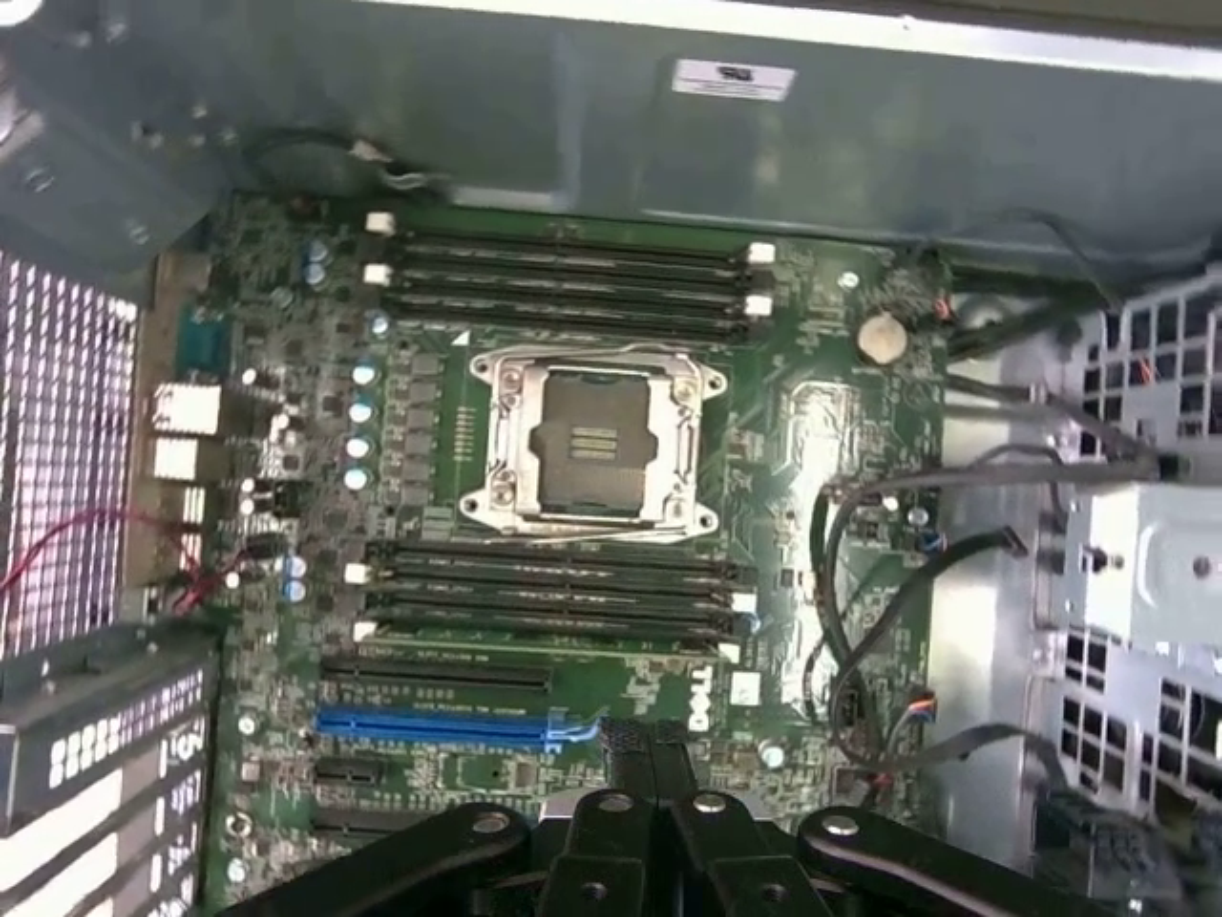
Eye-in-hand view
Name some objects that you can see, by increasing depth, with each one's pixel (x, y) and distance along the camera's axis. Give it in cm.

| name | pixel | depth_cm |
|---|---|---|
| black cable | [1053, 224] | 27.8 |
| black cable | [396, 174] | 28.0 |
| red wire | [165, 528] | 28.2 |
| black cable | [921, 579] | 29.2 |
| black cable | [969, 742] | 29.3 |
| black cable | [1114, 442] | 29.4 |
| red wire | [201, 589] | 29.5 |
| black cable | [835, 637] | 29.8 |
| green computer motherboard | [548, 476] | 30.1 |
| black cable | [986, 341] | 32.4 |

